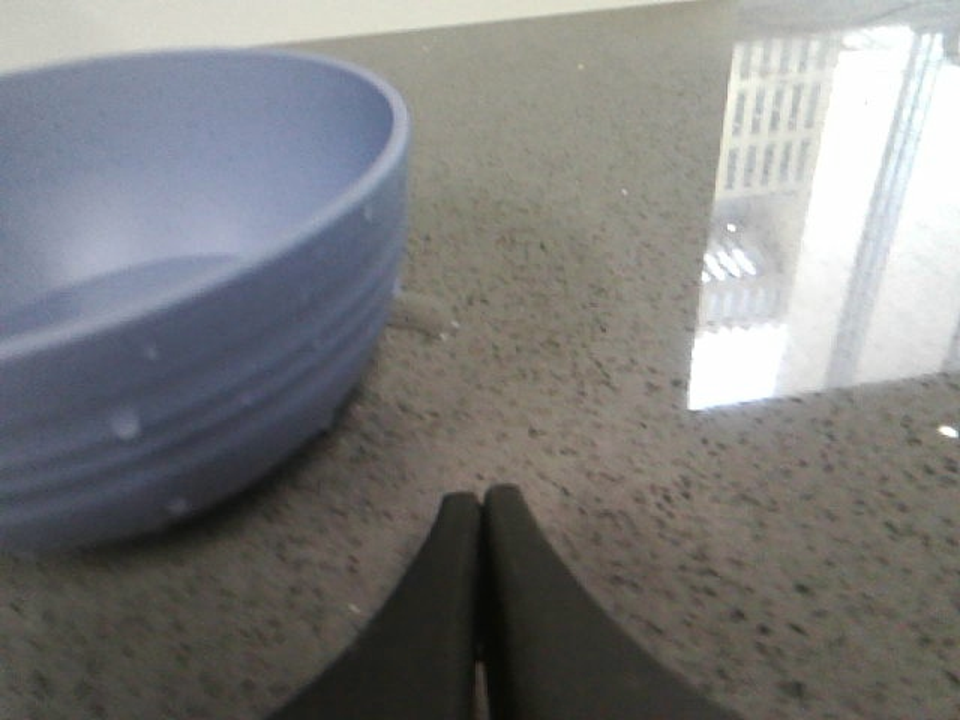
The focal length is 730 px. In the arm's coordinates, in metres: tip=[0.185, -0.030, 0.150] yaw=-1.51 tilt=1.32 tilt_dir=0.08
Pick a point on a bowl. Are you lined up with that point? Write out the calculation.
Bowl: pixel (180, 287)
Going straight down, the gripper lands at: (506, 659)
Error right in the picture ≈ -0.043 m
Error up in the picture ≈ 0.020 m
Picture right, in the arm's axes = (cos(yaw), sin(yaw)) = (cos(-1.51), sin(-1.51)) = (0.061, -0.998)
Picture up, in the arm's axes = (-sin(yaw), cos(yaw)) = (0.998, 0.061)
Move = error right × picture right + error up × picture up = -0.043 × (0.061, -0.998) + 0.020 × (0.998, 0.061) = (0.017, 0.044) m
Goal = tip + move = (0.185, -0.030) + (0.017, 0.044) = (0.202, 0.014) m
Distance to move = √(0.017² + 0.044²) = 0.047 m
Lined up (within 0.02 m)? 0.047 ≥ 0.02, so no
